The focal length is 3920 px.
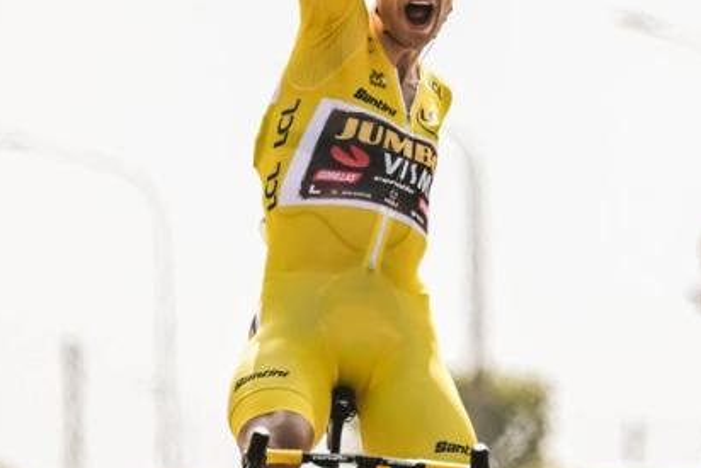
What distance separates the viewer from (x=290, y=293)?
11.6 m

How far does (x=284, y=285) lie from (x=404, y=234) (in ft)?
1.32

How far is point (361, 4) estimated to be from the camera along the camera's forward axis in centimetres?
1163

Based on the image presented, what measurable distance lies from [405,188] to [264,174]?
1.40ft

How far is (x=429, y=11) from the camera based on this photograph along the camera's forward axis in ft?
38.5

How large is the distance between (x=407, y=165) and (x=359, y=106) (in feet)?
0.85

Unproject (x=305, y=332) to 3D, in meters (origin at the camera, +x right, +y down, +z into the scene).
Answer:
(-0.13, 0.29, 11.53)

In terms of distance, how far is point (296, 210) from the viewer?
11673mm

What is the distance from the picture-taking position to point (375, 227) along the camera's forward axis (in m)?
11.7

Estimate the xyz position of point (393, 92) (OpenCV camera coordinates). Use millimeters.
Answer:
(130, -423, 11737)

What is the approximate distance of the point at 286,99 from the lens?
1171cm

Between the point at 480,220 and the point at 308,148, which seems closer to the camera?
the point at 308,148

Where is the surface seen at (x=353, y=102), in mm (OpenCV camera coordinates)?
(8, -389, 11645)

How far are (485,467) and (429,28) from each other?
1.41 metres

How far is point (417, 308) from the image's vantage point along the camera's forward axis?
1182 centimetres

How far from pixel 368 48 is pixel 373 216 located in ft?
1.65

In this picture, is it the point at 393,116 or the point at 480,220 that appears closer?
the point at 393,116

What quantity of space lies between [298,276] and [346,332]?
0.25 m

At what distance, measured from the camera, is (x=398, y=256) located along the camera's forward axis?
1181 cm

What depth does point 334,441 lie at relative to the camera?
11.8 meters
